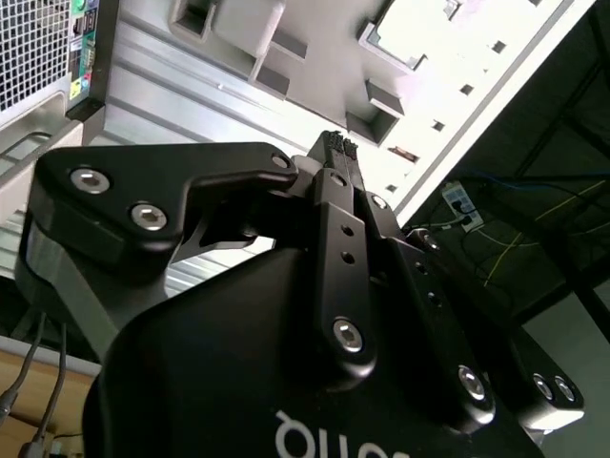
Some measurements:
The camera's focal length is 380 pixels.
[request] Is the camera closer to pixel 514,412 than to pixel 36,136?
[reply] yes
[request] What's the depth to pixel 72,281, in cm? Tell me briefly.
[reply] 7.4 centimetres, roughly.
[request] Quick one: depth of pixel 128,181, in cm? Tell me briefly.
[reply] Approximately 8.0 centimetres.
[request] So how far away from us is pixel 589,298 in this picture, in cm? Tell me briefly.
[reply] About 115.5 centimetres.
[request] Determine the distance from pixel 514,412 to pixel 558,394. In cm, please. Tell me briefly.
[reply] Straight line: 1.2 centimetres.
[request] depth of pixel 558,394
In cm, please. Tell me briefly.
[reply] 9.1 centimetres, roughly.
[request] How far would I have to move to get from pixel 571,331 to pixel 72,281 in a straight line, in cm? Tell me briefly.
[reply] Just about 189.3 centimetres.
[request] Please compute the straight-line distance between pixel 128,181 and pixel 36,136. In cm, please. Tell me briefly.
[reply] That's roughly 26.2 centimetres.
